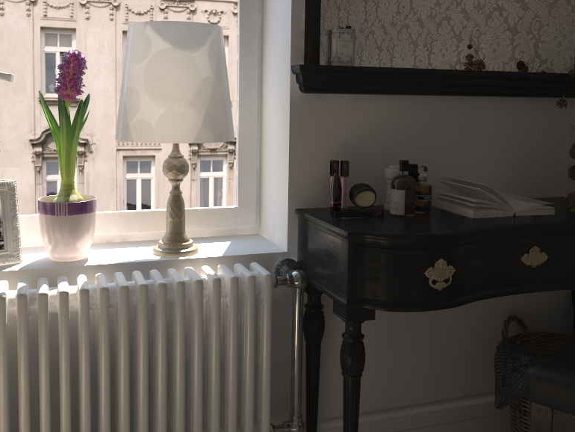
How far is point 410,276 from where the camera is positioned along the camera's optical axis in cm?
164

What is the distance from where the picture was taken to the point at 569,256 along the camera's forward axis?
6.10 feet

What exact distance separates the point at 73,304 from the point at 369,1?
1.19 m

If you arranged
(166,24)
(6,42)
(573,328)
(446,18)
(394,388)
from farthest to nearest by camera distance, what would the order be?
(573,328), (394,388), (446,18), (6,42), (166,24)

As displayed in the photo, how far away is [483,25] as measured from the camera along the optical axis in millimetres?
2072

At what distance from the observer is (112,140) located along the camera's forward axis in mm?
1979

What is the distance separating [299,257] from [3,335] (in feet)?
2.70

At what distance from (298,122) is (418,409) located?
3.35ft

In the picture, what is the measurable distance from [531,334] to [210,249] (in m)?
1.15

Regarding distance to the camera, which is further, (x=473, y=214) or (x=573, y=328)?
(x=573, y=328)

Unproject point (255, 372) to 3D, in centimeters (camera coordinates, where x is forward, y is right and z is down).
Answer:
(191, -9, 44)

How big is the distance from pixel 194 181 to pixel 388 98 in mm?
663

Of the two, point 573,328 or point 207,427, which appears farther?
point 573,328

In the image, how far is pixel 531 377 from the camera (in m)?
1.44

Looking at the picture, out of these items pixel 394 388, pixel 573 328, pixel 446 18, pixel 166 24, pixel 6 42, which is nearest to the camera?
pixel 166 24

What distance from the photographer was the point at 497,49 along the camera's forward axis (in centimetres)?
210

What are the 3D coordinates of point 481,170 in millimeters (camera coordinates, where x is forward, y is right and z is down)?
(2166, 634, -151)

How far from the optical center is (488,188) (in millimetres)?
1854

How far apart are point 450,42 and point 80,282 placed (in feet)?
4.29

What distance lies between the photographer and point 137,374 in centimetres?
175

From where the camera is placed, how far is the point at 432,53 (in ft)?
6.64

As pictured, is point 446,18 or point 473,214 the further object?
point 446,18

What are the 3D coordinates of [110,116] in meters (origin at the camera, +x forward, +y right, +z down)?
(1.96, -0.54, -0.30)
